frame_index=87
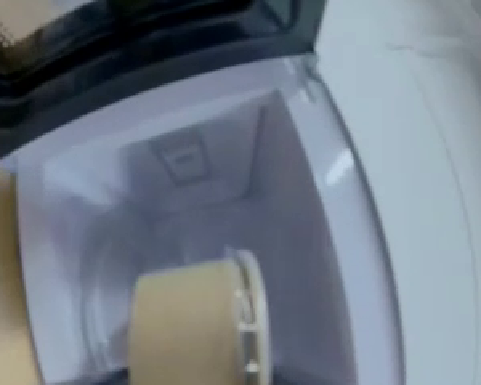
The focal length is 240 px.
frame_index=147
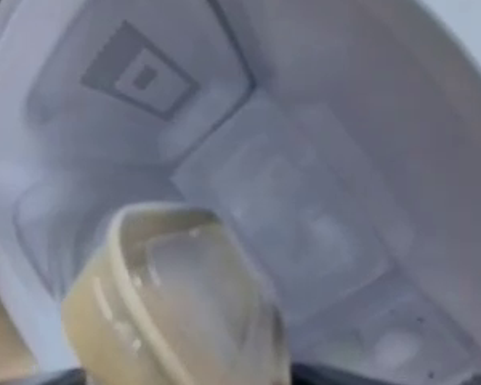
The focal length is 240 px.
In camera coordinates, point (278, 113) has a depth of 29.7 cm.
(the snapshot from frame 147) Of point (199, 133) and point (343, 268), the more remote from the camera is point (199, 133).
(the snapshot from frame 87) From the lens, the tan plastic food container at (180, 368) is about 6.1 cm away.
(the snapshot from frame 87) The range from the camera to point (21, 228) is 12.5 cm.
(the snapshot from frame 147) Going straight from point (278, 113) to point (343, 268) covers 19.0 cm.
